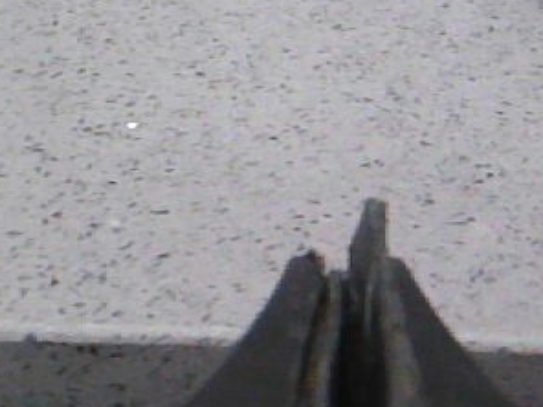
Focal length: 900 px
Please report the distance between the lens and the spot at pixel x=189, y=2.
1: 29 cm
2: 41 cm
1
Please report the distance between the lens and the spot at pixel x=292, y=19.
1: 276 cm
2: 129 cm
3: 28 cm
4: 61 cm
3
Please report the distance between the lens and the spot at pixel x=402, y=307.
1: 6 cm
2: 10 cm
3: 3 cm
2
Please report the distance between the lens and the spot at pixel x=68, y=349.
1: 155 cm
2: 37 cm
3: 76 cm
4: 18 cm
4
